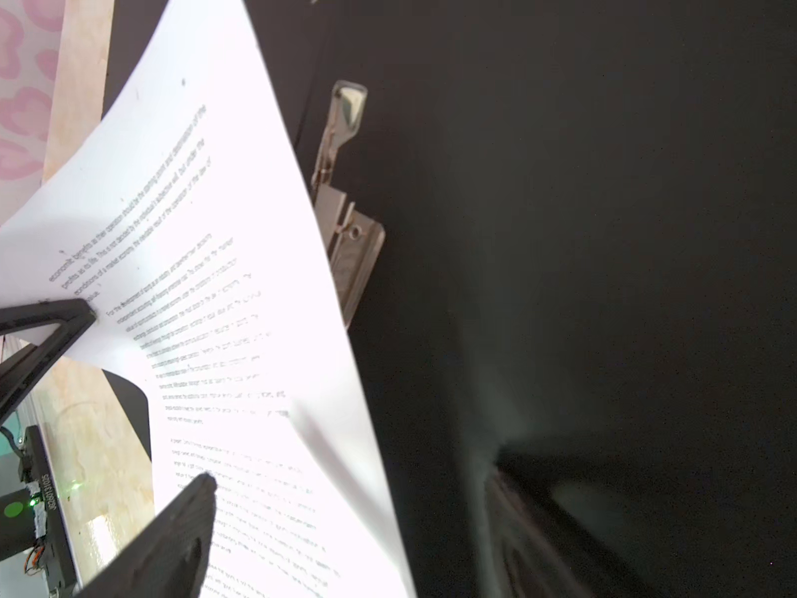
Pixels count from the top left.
Using the camera on my hand, how far up or down is the metal clip from where I point? Reply in plain English.
0.054 meters up.
In the left-right direction, how far is the metal clip from the fingers? Reply in plain English.
It comes to 0.003 meters to the right.
What's the approach distance from the fingertips to the metal clip? Reply in plain English.
0.052 meters more.
